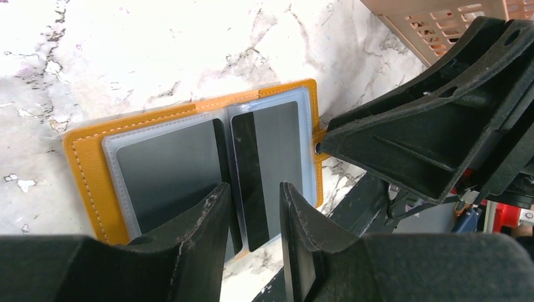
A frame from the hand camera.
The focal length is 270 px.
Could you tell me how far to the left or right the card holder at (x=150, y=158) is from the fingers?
Lining my fingers up with the card holder at (x=150, y=158) takes a sideways move of 4.7 cm left.
